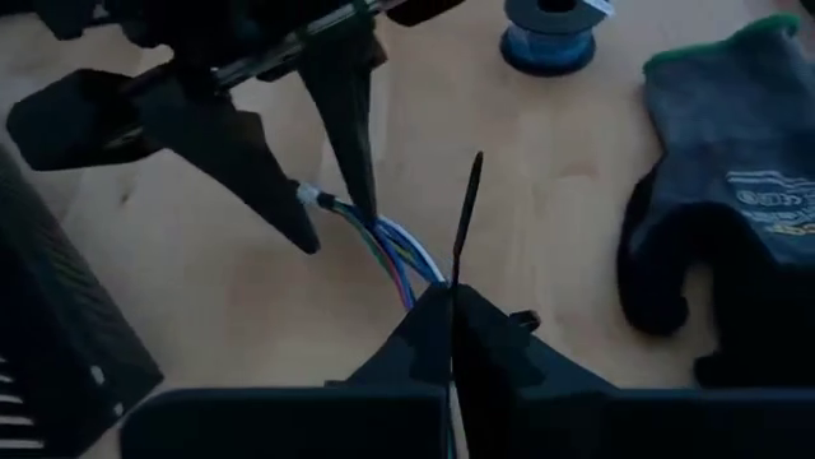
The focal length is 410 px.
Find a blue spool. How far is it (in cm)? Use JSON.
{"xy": [548, 40], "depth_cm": 26.6}
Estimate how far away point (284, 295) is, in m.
0.229
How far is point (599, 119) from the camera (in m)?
0.262
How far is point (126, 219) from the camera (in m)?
0.264
